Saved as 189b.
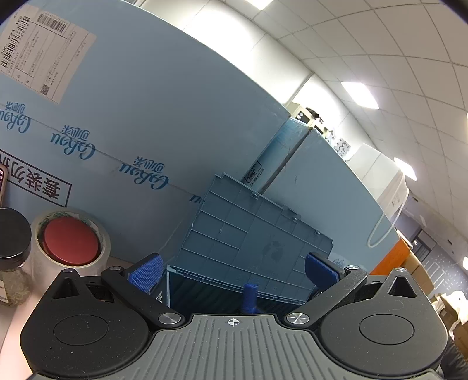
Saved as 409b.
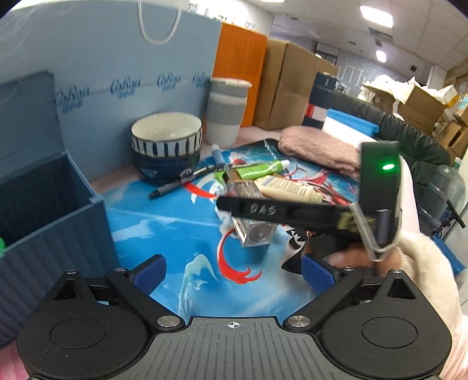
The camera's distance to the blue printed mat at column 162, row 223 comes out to 0.26 m.
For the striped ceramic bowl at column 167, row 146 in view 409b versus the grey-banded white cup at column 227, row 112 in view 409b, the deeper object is the grey-banded white cup.
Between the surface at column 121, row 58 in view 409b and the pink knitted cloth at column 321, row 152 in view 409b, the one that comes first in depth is the surface at column 121, row 58 in view 409b.
